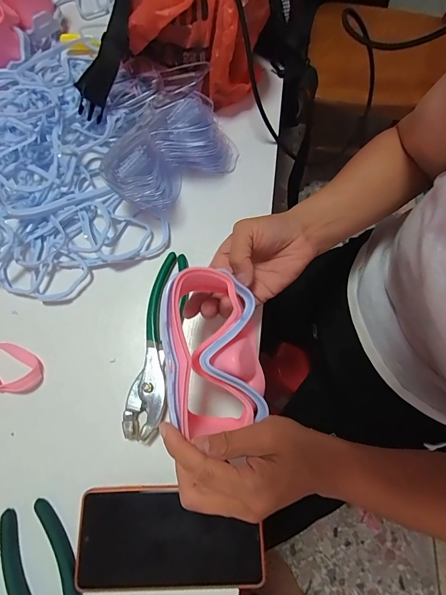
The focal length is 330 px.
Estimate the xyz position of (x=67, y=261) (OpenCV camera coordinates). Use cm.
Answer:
(-18.6, -4.3, 39.3)

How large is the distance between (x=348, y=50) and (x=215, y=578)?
3.979 feet

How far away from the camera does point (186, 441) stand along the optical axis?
231 millimetres

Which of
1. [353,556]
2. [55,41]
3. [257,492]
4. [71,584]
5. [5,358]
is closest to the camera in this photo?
[257,492]

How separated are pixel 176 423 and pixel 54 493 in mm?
175

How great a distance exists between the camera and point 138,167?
13.84 inches

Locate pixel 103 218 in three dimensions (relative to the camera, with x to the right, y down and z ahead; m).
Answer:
(-0.152, -0.100, 0.417)

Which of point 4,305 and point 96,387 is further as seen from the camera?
point 4,305

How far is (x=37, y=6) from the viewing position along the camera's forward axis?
0.50 meters

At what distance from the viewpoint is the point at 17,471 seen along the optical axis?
1.063 ft

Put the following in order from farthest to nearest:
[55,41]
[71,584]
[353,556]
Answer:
[353,556] > [55,41] > [71,584]

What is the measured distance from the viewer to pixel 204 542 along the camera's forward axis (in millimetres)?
292

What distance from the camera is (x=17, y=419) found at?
342mm

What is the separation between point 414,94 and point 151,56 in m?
0.83

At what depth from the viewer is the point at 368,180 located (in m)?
0.35

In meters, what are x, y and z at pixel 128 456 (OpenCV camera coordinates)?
(-0.093, 0.157, 0.324)

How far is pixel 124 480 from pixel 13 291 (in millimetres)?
245

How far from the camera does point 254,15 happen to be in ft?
1.21

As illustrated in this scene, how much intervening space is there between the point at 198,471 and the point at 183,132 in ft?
1.13

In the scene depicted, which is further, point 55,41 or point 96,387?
point 55,41

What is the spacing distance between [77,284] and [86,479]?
20.0 centimetres

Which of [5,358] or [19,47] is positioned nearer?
[5,358]

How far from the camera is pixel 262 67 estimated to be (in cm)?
48.3
